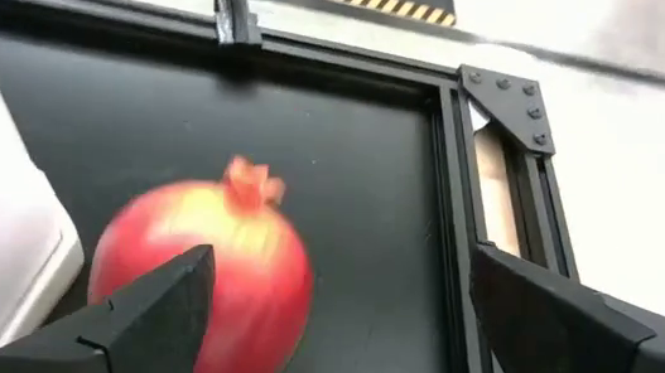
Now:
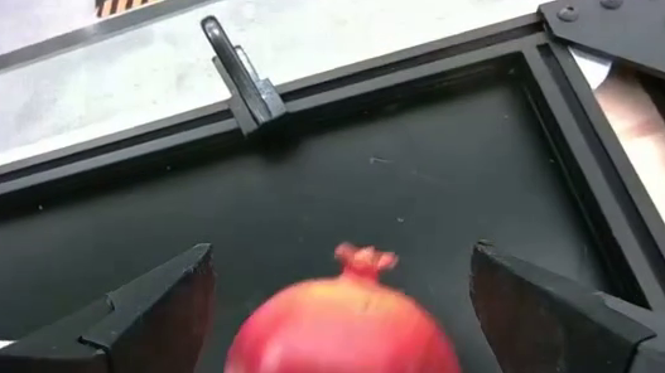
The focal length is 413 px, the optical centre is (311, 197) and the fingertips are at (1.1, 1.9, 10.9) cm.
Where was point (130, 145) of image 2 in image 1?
[127, 11]
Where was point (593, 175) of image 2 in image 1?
[456, 194]
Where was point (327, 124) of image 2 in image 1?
[282, 76]
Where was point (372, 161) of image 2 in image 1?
[306, 115]
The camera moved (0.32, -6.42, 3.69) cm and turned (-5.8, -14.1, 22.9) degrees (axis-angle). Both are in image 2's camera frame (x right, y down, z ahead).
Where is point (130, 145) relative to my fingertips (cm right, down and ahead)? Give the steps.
In image 1: (127, 11)
Lens distortion: small
With the camera's turn undone = (127, 11) rotated by (5.8, 14.1, -22.9) degrees = (171, 44)
Disparity in y = 44 - 145 = -101 px
Pixels from centre = 44 - 197 = -153 px
Depth = (focal length × move down - pixels from centre × move ahead) / disparity = (413 × (-6.42) - (-153) × 3.69) / (-101) = (-2651.46 - (-564.57)) / (-101) = -2086.89 / (-101) = 20.7 cm
Right of the camera = (x - centre x) × depth / focal length = (130 - 311) × 20.7 / 413 = -9.1 cm
Down from the camera = (y - centre y) × depth / focal length = (145 - 197) × 20.7 / 413 = -2.6 cm
From the fingertips = (right, down, depth) - fingertips = (-9.1, -2.6, 20.7) - (1.1, 1.9, 10.9) = (-10.2, -4.5, 9.8) cm
Between the fingers? no
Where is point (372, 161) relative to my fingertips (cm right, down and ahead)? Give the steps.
In image 1: (306, 115)
Lens distortion: small
With the camera's turn undone = (306, 115) rotated by (5.8, 14.1, -22.9) degrees = (366, 58)
Disparity in y = 58 - 161 = -103 px
Pixels from centre = 58 - 197 = -139 px
Depth = (focal length × move down - pixels from centre × move ahead) / disparity = (413 × (-6.42) - (-139) × 3.69) / (-103) = (-2651.46 - (-512.91)) / (-103) = -2138.55 / (-103) = 20.8 cm
Right of the camera = (x - centre x) × depth / focal length = (372 - 311) × 20.8 / 413 = 3.1 cm
Down from the camera = (y - centre y) × depth / focal length = (161 - 197) × 20.8 / 413 = -1.8 cm
From the fingertips = (right, down, depth) - fingertips = (3.1, -1.8, 20.8) - (1.1, 1.9, 10.9) = (2.0, -3.7, 9.9) cm
Between the fingers? no
